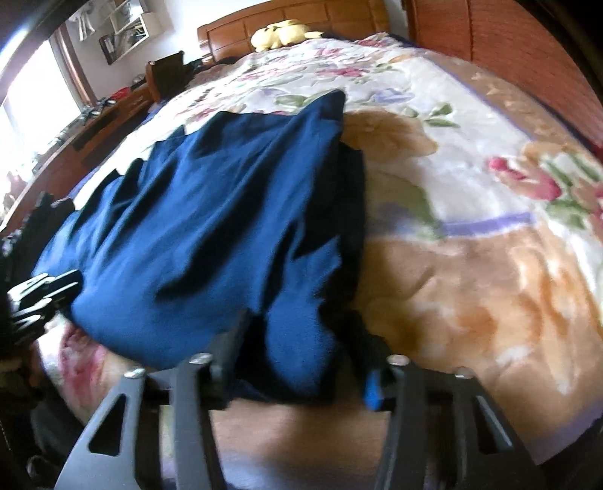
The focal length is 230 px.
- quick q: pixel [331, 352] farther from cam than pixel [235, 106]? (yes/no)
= no
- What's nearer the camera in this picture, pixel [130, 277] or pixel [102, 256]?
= pixel [130, 277]
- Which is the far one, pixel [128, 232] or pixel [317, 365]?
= pixel [128, 232]
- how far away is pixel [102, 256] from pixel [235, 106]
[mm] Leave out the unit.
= 417
